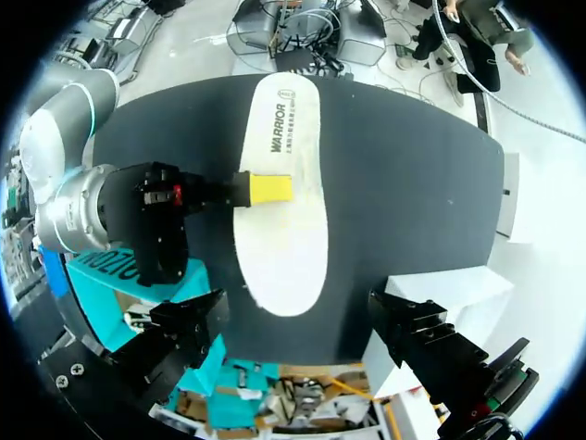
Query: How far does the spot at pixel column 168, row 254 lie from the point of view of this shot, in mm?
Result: 140
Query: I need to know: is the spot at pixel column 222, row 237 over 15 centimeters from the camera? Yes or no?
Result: Yes.
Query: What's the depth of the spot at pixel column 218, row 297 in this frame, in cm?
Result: 8.9
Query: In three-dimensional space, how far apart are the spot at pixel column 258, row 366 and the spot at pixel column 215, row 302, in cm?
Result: 139.4
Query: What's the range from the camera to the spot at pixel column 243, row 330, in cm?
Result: 40.5
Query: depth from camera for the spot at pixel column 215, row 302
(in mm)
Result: 84
